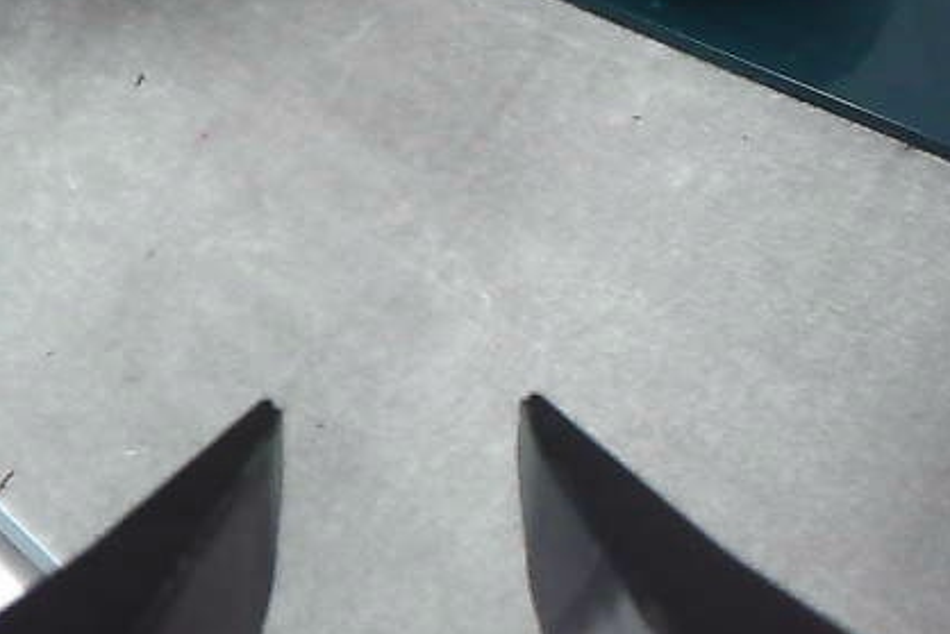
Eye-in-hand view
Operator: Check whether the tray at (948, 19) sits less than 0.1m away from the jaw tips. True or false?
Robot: false
